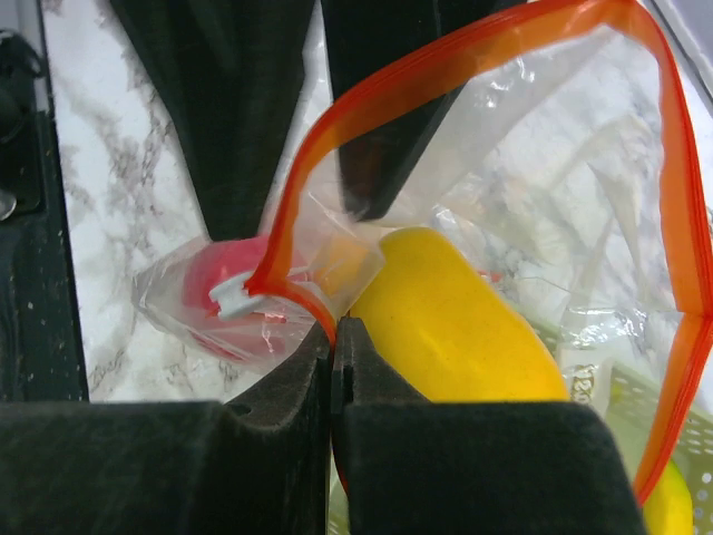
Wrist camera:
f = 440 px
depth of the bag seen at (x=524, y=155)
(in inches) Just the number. 18.5
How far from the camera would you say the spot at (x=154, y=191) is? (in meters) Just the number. 0.411
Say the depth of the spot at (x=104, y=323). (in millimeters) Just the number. 370
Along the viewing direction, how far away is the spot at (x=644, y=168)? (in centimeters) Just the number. 44.4
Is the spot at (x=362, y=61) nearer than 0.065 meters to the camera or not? no
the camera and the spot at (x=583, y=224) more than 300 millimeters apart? yes
